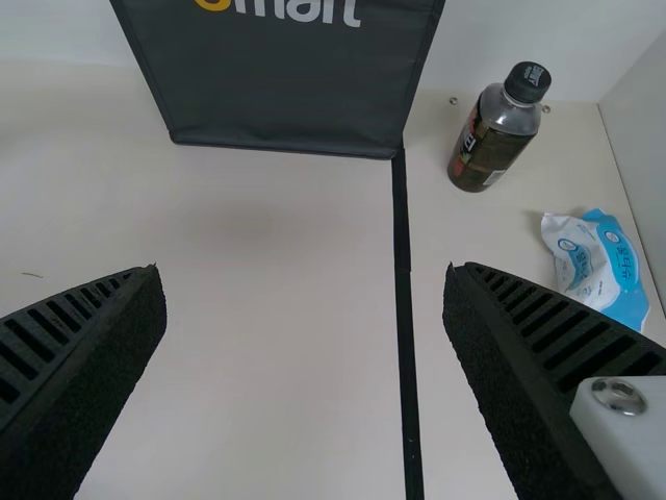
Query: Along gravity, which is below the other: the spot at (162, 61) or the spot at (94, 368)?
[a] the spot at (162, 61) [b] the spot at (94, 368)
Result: [a] the spot at (162, 61)
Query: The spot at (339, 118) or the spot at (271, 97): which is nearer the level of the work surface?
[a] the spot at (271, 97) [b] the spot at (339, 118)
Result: [b] the spot at (339, 118)
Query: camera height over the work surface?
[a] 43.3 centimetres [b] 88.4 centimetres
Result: [a] 43.3 centimetres
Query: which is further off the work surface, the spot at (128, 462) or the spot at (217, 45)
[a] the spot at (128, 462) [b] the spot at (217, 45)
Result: [b] the spot at (217, 45)
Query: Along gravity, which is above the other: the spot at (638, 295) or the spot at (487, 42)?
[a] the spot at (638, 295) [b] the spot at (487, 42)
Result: [b] the spot at (487, 42)
